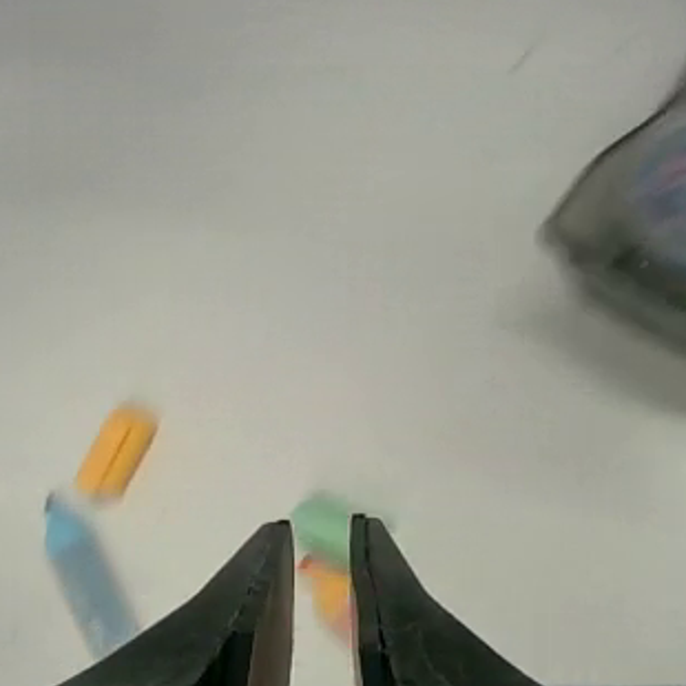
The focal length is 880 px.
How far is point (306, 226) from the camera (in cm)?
42.2
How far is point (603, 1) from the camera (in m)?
0.39
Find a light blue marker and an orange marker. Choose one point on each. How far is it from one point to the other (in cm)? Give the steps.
Light blue marker: pixel (94, 596), depth ≈ 40.6 cm
Orange marker: pixel (129, 430), depth ≈ 41.6 cm
Offset in the image plane ≈ 7.8 cm
Depth offset = 41.6 - 40.6 = 1.0 cm
Straight-line distance = sqrt(offset in the image plane^2 + depth offset^2) = sqrt(7.8^2 + 1.0^2) = 7.9 cm
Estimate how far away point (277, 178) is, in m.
0.44
